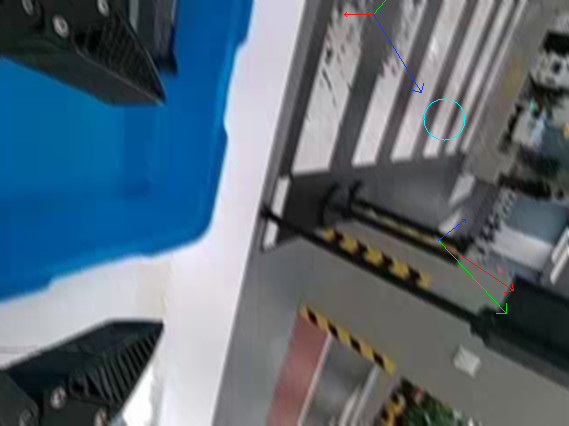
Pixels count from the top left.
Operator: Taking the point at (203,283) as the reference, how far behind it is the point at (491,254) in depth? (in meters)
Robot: The point at (491,254) is farther by 11.17 m.
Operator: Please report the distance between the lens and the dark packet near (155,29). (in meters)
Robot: The depth is 0.32 m.
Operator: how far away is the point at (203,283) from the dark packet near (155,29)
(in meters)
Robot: Just about 0.36 m.
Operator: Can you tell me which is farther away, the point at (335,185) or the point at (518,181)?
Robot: The point at (518,181) is farther.
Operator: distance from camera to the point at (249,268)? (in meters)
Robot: Roughly 2.17 m.
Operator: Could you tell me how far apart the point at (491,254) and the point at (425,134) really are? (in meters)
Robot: approx 9.70 m
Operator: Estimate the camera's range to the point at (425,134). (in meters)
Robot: Around 3.76 m.
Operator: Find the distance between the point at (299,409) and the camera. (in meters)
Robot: It's about 4.02 m away.
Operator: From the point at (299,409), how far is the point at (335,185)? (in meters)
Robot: About 2.67 m.
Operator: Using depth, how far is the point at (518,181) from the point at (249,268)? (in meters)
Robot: Somewhere around 10.92 m.
